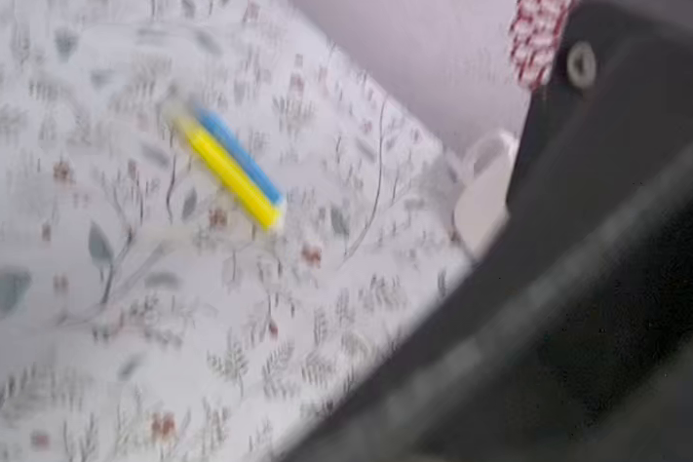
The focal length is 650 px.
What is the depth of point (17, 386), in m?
0.332
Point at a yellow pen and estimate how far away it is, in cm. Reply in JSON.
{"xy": [185, 124], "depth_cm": 50.2}
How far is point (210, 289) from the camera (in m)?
0.425
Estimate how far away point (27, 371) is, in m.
0.339
